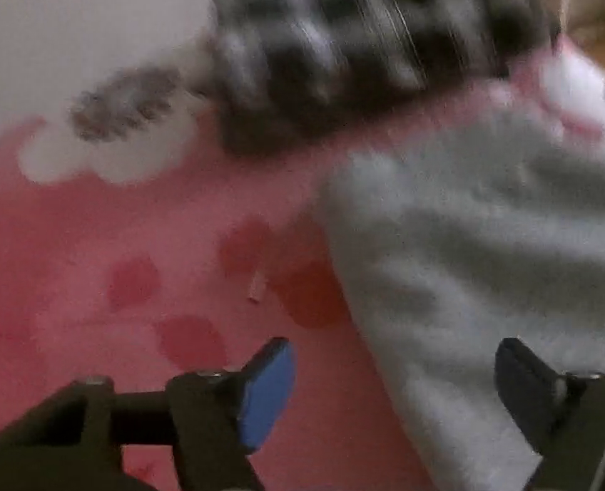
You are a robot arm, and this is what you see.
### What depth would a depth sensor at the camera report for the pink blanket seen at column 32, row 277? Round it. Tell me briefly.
Approximately 0.39 meters.

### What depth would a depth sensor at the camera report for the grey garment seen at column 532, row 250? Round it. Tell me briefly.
Approximately 0.26 meters.

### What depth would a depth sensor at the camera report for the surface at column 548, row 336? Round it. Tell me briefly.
Approximately 0.24 meters.

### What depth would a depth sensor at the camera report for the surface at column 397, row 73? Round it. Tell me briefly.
Approximately 0.34 meters.

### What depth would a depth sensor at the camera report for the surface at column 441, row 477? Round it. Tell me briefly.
Approximately 0.22 meters.

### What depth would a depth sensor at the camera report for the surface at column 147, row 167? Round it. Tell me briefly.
Approximately 0.44 meters.

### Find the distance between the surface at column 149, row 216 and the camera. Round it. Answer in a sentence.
Its depth is about 0.40 meters.

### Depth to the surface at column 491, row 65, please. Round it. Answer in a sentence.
It's 0.34 meters away.

